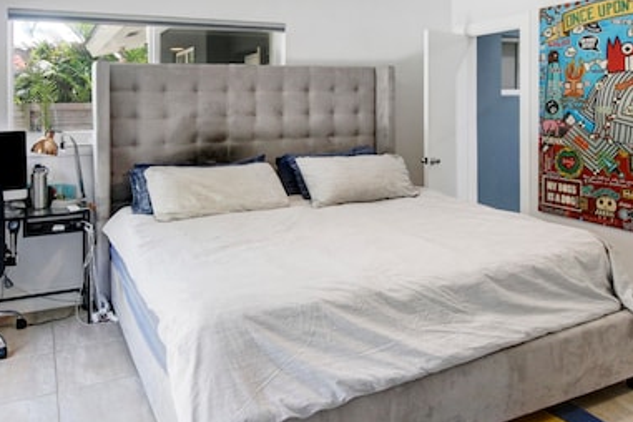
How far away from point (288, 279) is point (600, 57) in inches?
118

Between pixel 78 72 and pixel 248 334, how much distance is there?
2969 millimetres

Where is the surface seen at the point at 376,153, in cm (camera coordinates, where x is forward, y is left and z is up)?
(468, -46, 45)

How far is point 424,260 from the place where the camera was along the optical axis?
8.07 ft

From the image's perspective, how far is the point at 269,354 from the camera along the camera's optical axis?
1883 millimetres

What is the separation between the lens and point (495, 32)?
192 inches

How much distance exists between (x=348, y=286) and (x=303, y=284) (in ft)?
0.53

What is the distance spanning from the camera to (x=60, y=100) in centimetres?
401

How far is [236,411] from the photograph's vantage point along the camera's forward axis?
1768 mm

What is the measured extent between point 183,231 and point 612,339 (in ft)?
6.78

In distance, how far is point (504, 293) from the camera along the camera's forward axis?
240 cm

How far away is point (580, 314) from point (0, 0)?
149 inches

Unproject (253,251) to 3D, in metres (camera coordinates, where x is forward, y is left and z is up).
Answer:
(2.60, 0.28, -0.18)

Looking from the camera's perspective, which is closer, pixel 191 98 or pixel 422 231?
pixel 422 231

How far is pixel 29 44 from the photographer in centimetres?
391

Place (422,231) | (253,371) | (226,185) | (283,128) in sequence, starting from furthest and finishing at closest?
(283,128), (226,185), (422,231), (253,371)

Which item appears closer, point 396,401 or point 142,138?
point 396,401

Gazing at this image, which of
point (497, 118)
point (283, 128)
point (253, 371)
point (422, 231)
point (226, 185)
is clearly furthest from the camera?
point (497, 118)

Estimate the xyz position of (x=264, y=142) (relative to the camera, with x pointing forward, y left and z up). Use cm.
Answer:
(441, 39, 51)

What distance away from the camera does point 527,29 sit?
453 cm

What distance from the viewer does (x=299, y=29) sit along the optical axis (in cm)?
468

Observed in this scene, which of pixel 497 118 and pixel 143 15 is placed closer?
pixel 143 15

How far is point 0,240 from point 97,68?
4.07 feet
